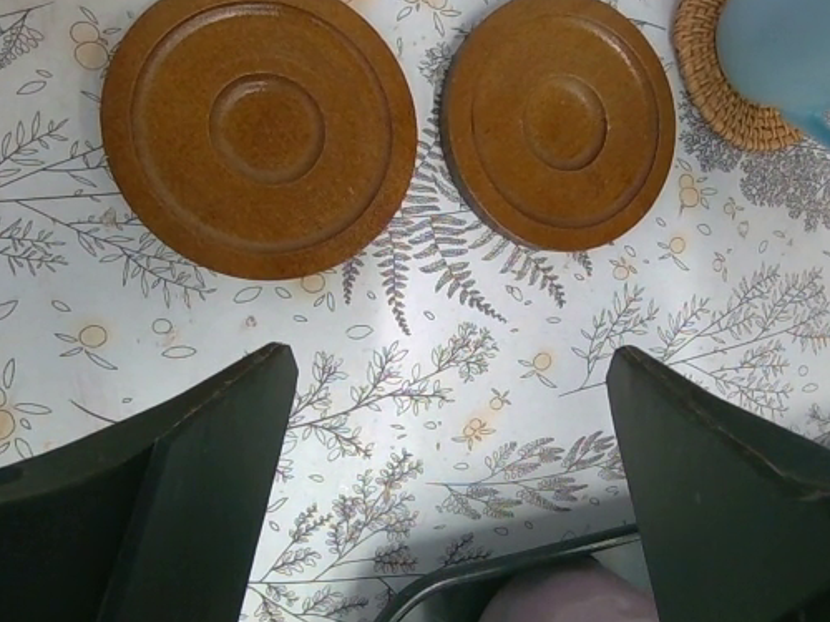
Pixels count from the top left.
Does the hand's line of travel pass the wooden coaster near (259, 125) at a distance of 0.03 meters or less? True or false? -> false
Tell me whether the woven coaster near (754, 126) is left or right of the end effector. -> right
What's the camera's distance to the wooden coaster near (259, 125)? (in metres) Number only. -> 0.232
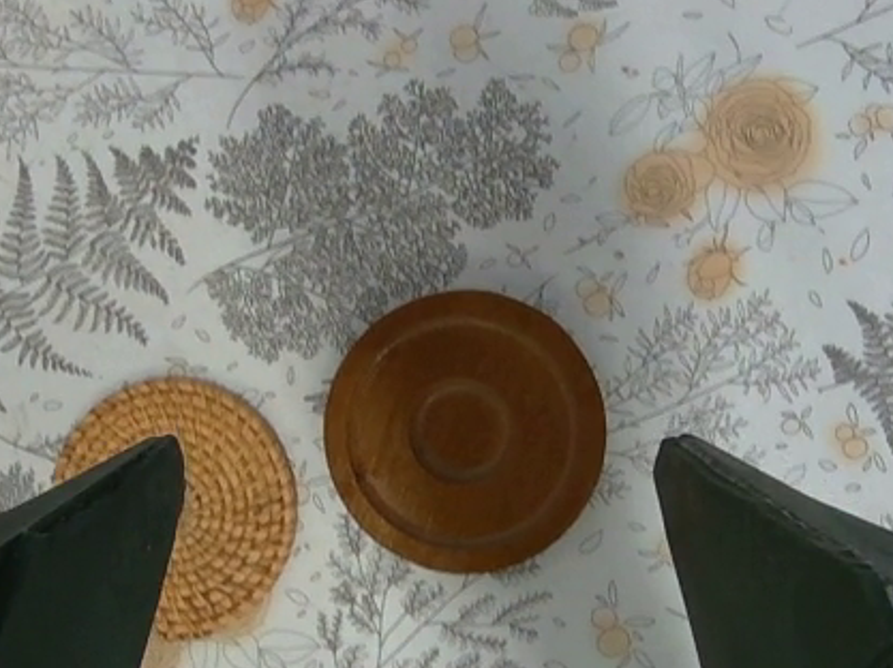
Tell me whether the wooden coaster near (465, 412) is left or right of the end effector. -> right
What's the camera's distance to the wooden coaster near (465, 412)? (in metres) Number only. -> 0.326
